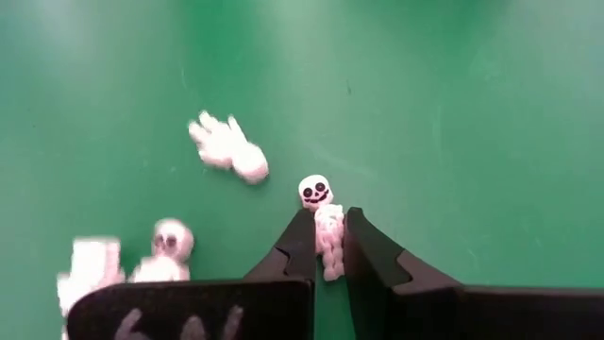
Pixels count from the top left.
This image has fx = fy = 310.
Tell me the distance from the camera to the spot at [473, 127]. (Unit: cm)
13.4 cm.
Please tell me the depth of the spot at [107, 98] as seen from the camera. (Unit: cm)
14.1 cm.
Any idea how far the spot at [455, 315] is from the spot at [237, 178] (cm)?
9.8 cm.
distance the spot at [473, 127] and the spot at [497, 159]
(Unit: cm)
1.7 cm.
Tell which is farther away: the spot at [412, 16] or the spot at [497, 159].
The spot at [412, 16].
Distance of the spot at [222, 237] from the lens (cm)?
11.6 cm.
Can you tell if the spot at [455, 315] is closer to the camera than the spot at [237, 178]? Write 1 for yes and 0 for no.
1
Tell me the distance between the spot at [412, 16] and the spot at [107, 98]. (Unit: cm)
15.8 cm.
